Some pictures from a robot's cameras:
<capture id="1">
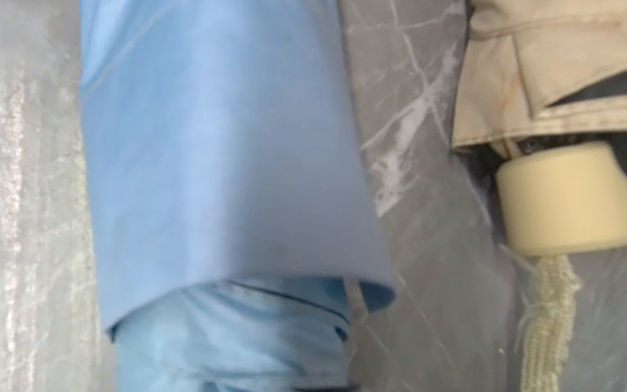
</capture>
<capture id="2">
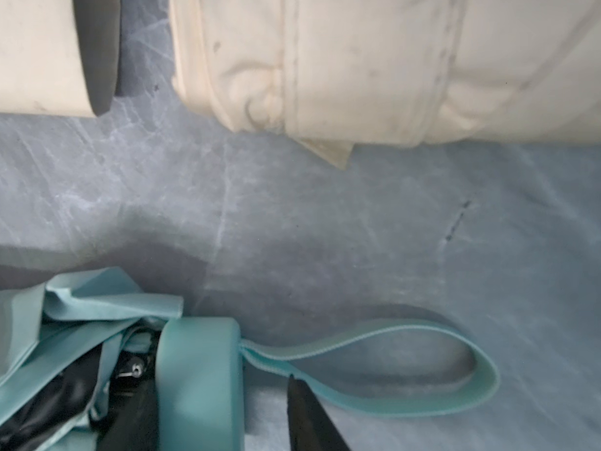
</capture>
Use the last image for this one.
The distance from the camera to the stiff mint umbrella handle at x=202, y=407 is 3.2 inches.
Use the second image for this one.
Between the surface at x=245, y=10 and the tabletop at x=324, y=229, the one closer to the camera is the surface at x=245, y=10.
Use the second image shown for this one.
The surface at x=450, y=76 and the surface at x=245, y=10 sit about 1.6 inches from each other.
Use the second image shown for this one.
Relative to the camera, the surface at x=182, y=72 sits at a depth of 2.7 inches.
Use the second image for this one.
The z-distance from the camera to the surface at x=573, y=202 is 4.5 inches.
